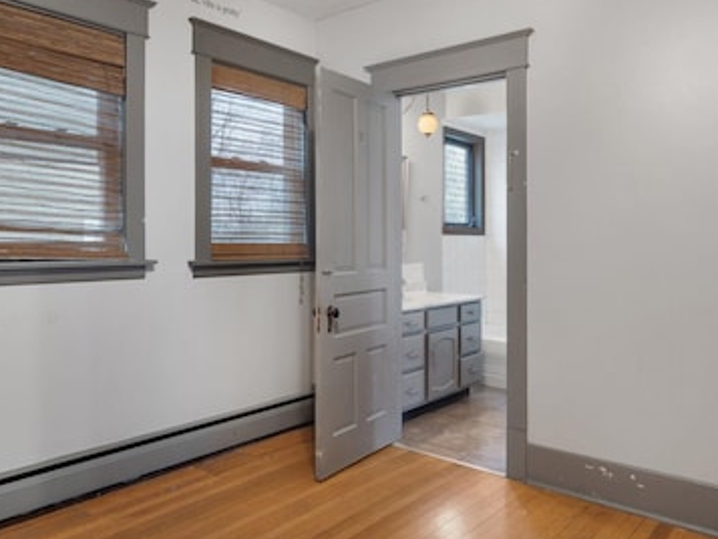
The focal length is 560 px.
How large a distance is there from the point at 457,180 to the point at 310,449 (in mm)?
3376

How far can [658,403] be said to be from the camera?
8.98 ft

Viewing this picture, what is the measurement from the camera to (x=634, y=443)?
9.21 feet

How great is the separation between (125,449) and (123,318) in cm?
70

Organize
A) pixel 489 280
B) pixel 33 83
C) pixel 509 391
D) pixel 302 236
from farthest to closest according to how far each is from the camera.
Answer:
pixel 489 280
pixel 302 236
pixel 509 391
pixel 33 83

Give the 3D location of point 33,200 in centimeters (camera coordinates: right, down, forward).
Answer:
(-156, -34, 261)

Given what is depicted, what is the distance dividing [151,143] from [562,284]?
235 centimetres

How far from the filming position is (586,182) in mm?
2884

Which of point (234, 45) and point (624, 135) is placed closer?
point (624, 135)

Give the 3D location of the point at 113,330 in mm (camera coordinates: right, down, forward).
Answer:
(-1305, 317, 2952)

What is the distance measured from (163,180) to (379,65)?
5.12 feet

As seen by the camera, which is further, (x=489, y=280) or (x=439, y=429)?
(x=489, y=280)

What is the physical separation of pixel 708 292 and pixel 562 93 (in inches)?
47.2

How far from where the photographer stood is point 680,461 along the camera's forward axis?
2.69 m

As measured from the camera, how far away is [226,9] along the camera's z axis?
3382 mm

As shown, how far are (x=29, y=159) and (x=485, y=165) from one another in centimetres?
458

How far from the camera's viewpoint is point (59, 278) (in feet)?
8.93

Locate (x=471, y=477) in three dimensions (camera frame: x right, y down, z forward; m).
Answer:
(0.62, 1.14, 3.19)

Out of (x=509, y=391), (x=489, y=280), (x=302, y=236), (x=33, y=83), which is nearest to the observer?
(x=33, y=83)

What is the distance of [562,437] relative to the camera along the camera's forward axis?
301 centimetres

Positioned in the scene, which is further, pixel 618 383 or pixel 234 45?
pixel 234 45

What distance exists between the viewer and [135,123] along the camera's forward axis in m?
2.95

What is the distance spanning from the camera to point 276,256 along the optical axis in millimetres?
3779
